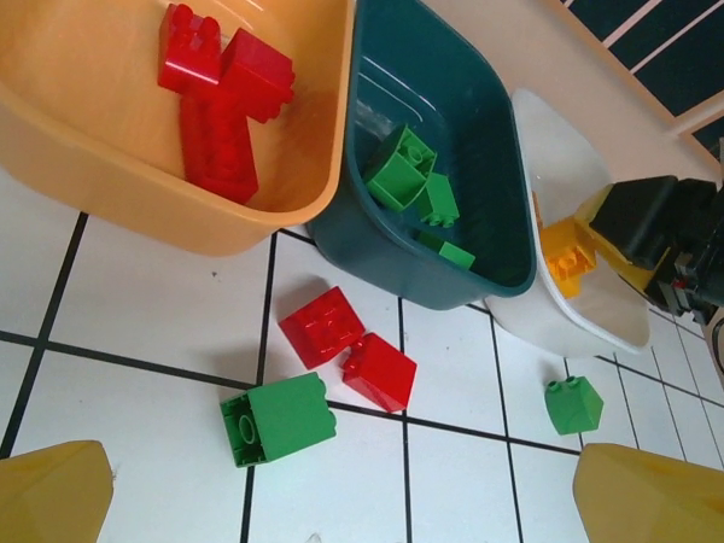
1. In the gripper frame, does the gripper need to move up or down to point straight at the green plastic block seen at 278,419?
down
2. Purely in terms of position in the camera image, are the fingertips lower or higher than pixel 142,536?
higher
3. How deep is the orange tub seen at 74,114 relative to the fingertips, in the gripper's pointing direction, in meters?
approx. 0.183 m
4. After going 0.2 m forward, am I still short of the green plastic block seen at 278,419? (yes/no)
no
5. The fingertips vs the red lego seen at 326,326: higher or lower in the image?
lower
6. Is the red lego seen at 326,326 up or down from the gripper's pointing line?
down
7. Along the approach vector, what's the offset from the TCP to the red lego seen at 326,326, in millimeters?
approx. 156 mm
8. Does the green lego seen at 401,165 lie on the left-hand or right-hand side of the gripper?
right
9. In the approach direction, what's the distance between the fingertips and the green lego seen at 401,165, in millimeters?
approx. 254 mm
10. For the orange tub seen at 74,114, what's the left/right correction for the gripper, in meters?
0.134 m left
